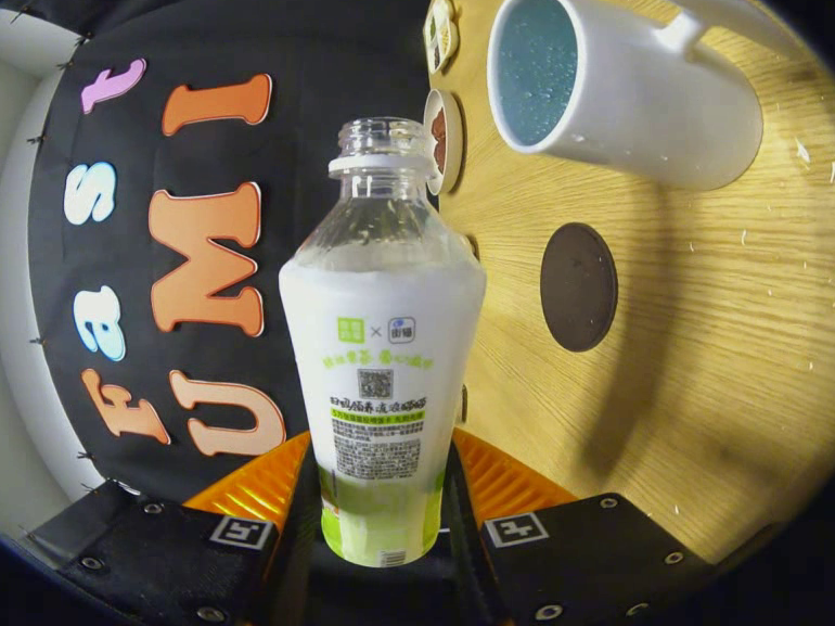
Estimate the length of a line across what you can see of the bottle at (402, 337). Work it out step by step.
Physical size ≈ 5.0 cm
Endpoints: (296, 356), (476, 325)
Size in pixels = √((476 − 296)² + (356 − 325)²) = 183 px
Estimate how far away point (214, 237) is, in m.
0.69
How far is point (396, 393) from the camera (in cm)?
8.9
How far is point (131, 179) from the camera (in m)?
0.69
